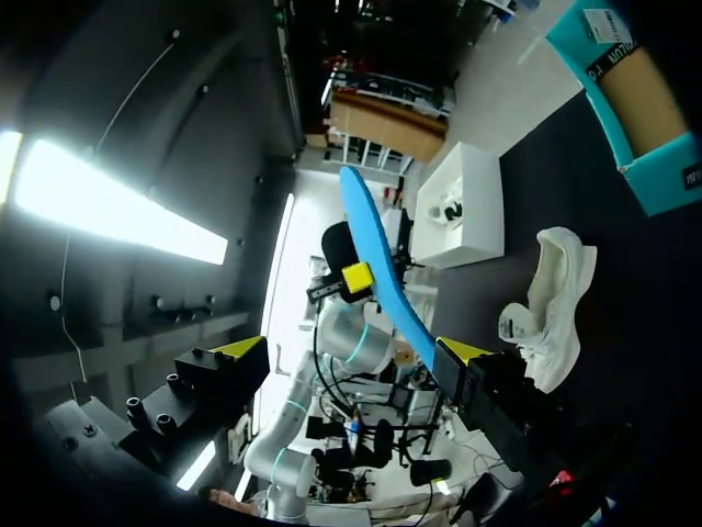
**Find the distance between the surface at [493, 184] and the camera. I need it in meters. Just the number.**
0.526

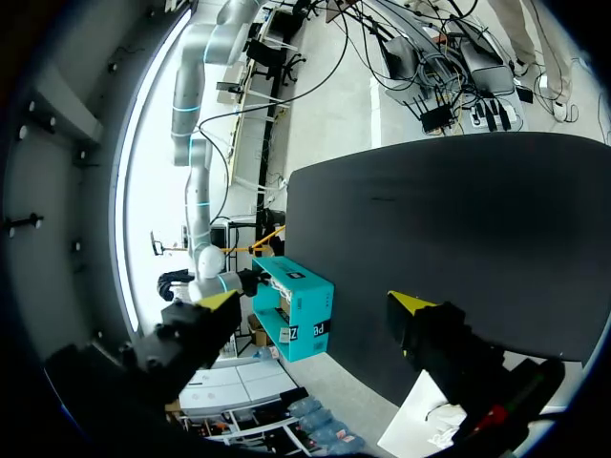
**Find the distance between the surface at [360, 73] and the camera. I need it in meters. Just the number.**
1.522

